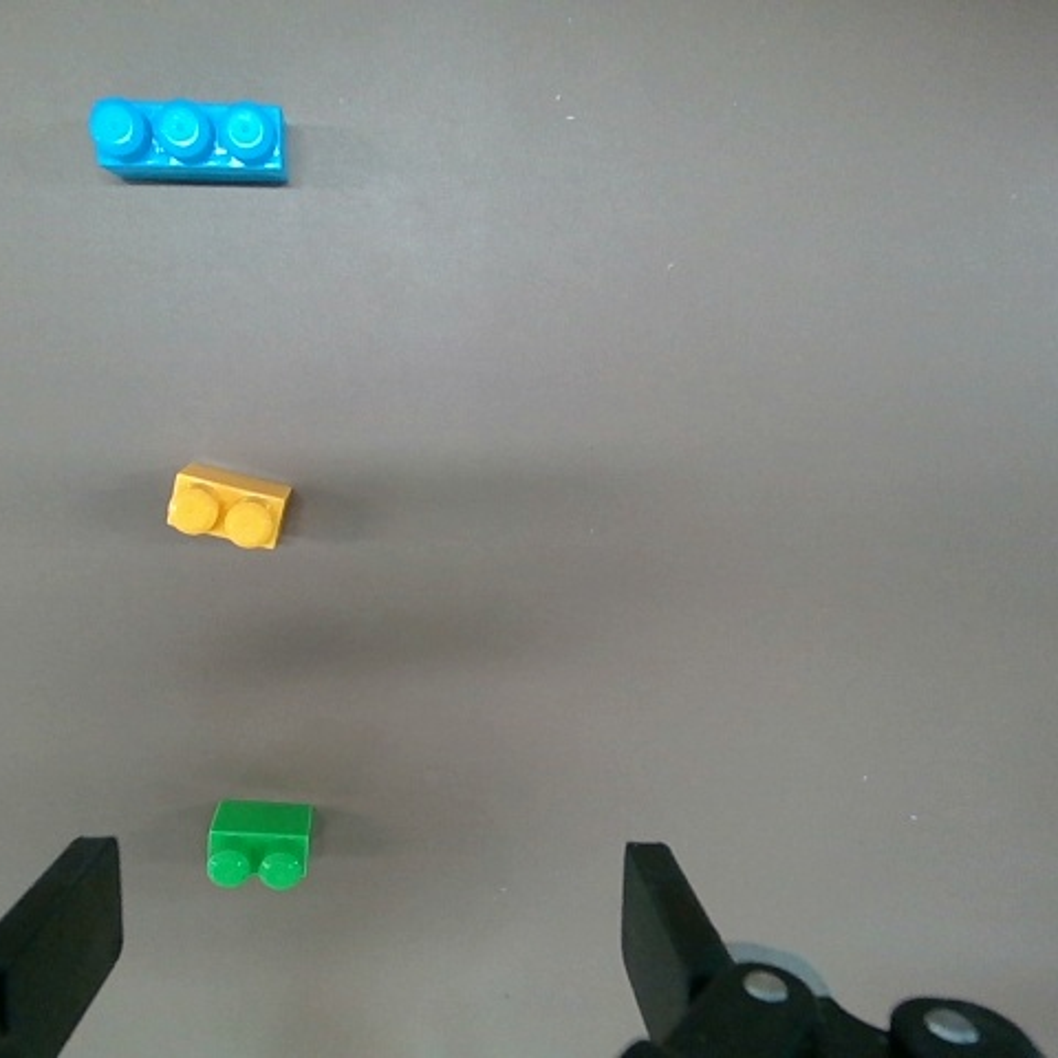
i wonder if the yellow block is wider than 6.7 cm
nope
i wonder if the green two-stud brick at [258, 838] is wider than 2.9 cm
yep
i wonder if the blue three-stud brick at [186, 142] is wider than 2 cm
yep
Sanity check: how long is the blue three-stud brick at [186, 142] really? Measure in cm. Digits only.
9.6
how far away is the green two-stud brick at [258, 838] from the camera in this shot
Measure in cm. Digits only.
53.7
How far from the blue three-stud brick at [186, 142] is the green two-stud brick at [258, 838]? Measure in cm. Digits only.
40.5
